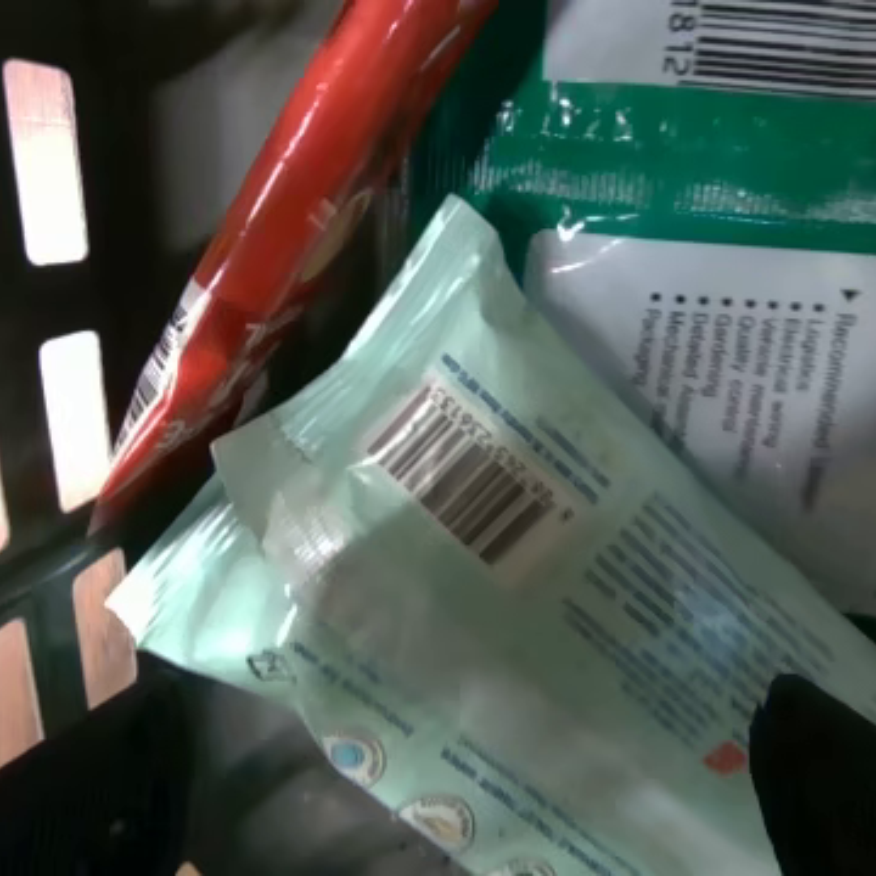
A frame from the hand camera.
How is the package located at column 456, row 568 positioned relative to the gripper's fingertips? Answer with x, y, z in inches, where the camera axes are x forward, y left, z up.
(1.1, 0.0, 0.5)

How is the barcode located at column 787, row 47 positioned relative to the camera? Give its x, y, z in inches, where the axes are x forward, y left, z up.
(4.2, -1.7, 2.1)

